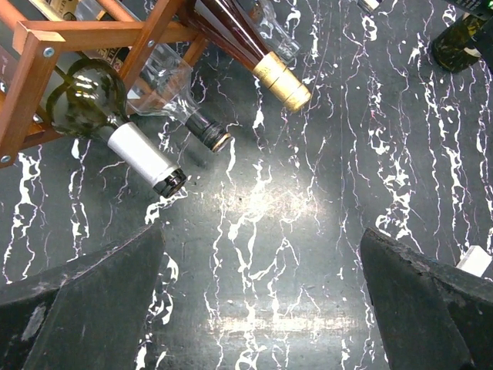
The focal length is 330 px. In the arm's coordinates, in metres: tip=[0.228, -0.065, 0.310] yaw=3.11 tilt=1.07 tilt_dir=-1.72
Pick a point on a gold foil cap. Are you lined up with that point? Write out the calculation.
Gold foil cap: pixel (276, 77)
Where the gripper would land if lowered vertically: (213, 240)
Error right in the image ~ 0.049 m
Error up in the image ~ 0.162 m
Image right, in the arm's axes = (cos(yaw), sin(yaw)) = (cos(3.11), sin(3.11)) = (-1.000, 0.032)
Image up, in the arm's axes = (-sin(yaw), cos(yaw)) = (-0.032, -1.000)
Move = error right * image right + error up * image up = 0.049 * (-1.000, 0.032) + 0.162 * (-0.032, -1.000) = (-0.054, -0.160) m
Goal = tip + move = (0.228, -0.065) + (-0.054, -0.160) = (0.174, -0.225) m
Length of the move = sqrt((-0.054)**2 + (-0.160)**2) = 0.169 m
Lined up (within 0.02 m)? 0.169 >= 0.02, so no
